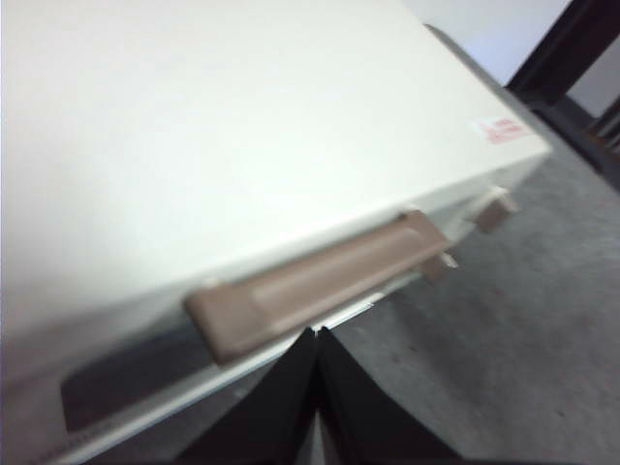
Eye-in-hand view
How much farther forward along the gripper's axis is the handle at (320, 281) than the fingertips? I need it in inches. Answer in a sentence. The axial distance from the jaws to the handle at (320, 281) is 2.3 in.
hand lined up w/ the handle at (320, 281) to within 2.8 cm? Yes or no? yes
